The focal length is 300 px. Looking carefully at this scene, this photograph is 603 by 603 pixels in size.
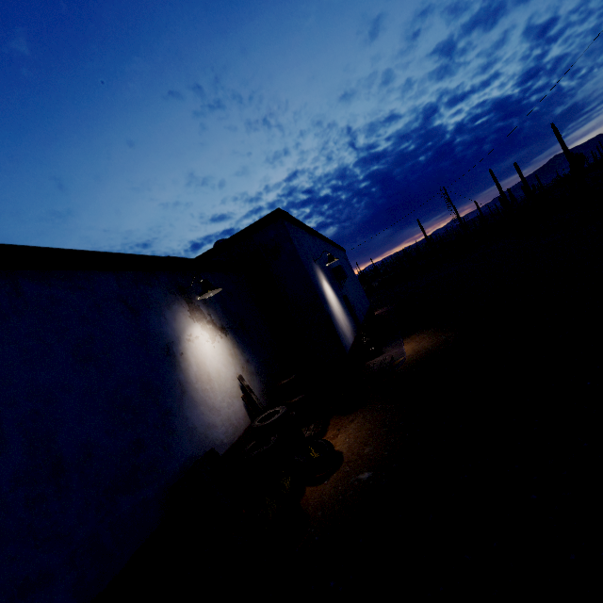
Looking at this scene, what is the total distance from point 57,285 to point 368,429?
486cm

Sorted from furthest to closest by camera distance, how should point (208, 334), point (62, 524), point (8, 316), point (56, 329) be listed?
point (208, 334) → point (56, 329) → point (8, 316) → point (62, 524)

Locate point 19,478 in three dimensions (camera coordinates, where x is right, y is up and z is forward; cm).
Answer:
(-236, -148, 252)

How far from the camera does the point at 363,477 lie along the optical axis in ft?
13.0

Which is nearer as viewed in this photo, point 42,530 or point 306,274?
point 42,530

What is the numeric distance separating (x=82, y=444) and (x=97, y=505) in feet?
1.96

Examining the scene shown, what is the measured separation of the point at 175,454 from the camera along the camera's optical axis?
394 centimetres

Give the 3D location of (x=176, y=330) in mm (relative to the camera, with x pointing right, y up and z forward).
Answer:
(-2059, -474, 4973)

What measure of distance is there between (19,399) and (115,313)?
151 centimetres

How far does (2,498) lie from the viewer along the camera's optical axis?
2379 mm

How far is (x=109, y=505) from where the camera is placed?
3018mm

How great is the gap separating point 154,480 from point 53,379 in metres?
1.60

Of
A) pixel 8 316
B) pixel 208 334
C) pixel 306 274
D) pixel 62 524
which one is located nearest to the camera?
pixel 62 524

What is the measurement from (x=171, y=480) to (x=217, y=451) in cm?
68

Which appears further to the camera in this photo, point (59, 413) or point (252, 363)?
point (252, 363)

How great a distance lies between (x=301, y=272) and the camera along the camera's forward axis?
8031 millimetres

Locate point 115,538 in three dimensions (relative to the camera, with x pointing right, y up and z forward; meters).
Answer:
(-1.81, -2.31, 2.94)

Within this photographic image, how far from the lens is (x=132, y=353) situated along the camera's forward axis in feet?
13.2

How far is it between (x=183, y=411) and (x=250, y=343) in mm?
2715

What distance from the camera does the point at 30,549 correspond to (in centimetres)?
239

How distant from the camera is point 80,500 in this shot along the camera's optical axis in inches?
111

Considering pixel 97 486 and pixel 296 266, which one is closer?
pixel 97 486

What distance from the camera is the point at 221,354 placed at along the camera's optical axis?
5.79 m
